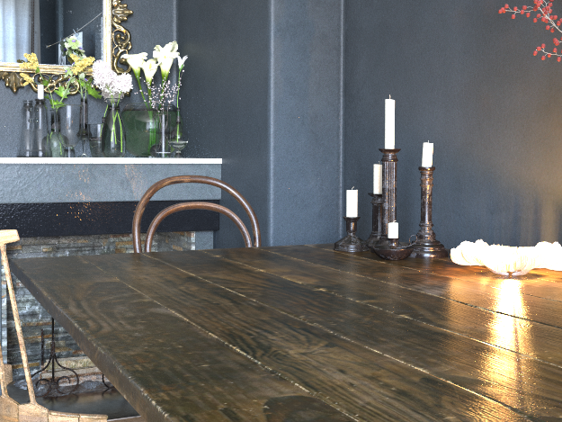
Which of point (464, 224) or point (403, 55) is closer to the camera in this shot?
point (464, 224)

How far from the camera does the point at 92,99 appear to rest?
3680 millimetres

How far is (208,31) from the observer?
3430 mm

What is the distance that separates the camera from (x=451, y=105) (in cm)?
238

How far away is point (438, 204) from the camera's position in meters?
2.46

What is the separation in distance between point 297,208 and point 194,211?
1.84ft

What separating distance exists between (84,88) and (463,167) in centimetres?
200

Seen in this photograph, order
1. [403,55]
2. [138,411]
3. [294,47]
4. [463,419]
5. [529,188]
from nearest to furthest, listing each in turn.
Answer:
[463,419], [138,411], [529,188], [403,55], [294,47]

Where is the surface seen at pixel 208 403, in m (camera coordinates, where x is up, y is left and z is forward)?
(-0.20, 0.07, 0.82)

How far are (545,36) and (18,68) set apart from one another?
2.36 metres

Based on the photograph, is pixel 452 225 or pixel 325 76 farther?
pixel 325 76

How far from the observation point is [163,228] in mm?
3253

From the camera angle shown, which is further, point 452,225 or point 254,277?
point 452,225

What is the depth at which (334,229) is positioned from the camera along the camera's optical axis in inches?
118

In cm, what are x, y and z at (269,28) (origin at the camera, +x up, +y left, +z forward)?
(66, 4, 285)

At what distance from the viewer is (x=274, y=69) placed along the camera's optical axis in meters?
2.86

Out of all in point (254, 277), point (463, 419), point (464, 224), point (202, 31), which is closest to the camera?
point (463, 419)

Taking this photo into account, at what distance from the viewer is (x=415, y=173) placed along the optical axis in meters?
2.56

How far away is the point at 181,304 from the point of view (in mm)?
1365

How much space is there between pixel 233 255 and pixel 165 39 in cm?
205

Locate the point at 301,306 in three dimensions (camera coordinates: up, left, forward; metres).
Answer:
(-0.16, -0.04, 1.35)

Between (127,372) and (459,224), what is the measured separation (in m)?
1.60

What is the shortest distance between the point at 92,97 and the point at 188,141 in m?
0.48
